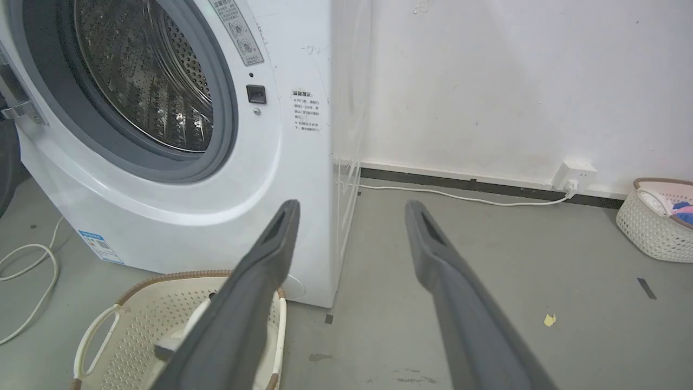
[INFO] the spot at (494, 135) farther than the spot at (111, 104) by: 0.33 meters
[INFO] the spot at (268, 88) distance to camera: 0.32 meters
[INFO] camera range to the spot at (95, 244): 0.61 meters
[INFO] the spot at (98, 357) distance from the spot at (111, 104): 0.44 meters
